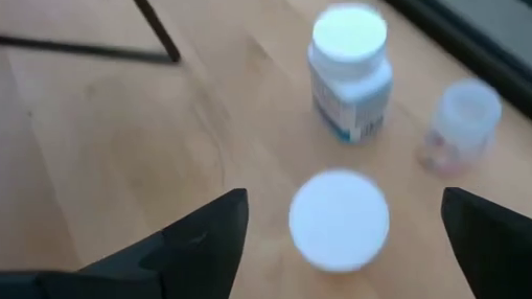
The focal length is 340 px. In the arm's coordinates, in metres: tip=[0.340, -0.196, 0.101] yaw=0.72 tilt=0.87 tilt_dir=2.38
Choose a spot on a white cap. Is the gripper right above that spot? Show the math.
White cap: at (339, 213)
Spot straight below the gripper: (346, 232)
Offset right in the image ≈ -0.003 m
Offset up in the image ≈ 0.009 m
Image right, in the arm's axes = (cos(yaw), sin(yaw)) = (cos(0.72), sin(0.72)) = (0.752, 0.659)
Image up, in the arm's axes = (-sin(yaw), cos(yaw)) = (-0.659, 0.752)
Move = offset right · image right + offset up · image up = -0.003 · (0.752, 0.659) + 0.009 · (-0.659, 0.752) = (-0.008, 0.005) m
New position = tip + move = (0.340, -0.196) + (-0.008, 0.005) = (0.332, -0.191) m
Length of the move = √((-0.008)² + 0.005²) = 0.009 m
Lined up (within 0.02 m)? 0.009 < 0.02, so yes
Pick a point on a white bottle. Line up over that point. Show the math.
White bottle: at (350, 68)
Spot straight below the gripper: (346, 232)
Offset right in the image ≈ 0.006 m
Offset up in the image ≈ 0.081 m
Image right, in the arm's axes = (cos(yaw), sin(yaw)) = (cos(0.72), sin(0.72)) = (0.752, 0.659)
Image up, in the arm's axes = (-sin(yaw), cos(yaw)) = (-0.659, 0.752)
Move = offset right · image right + offset up · image up = 0.006 · (0.752, 0.659) + 0.081 · (-0.659, 0.752) = (-0.049, 0.065) m
New position = tip + move = (0.340, -0.196) + (-0.049, 0.065) = (0.291, -0.131) m
Length of the move = √((-0.049)² + 0.065²) = 0.081 m
Lined up to begin with (within 0.02 m)? 0.081 ≥ 0.02, so no
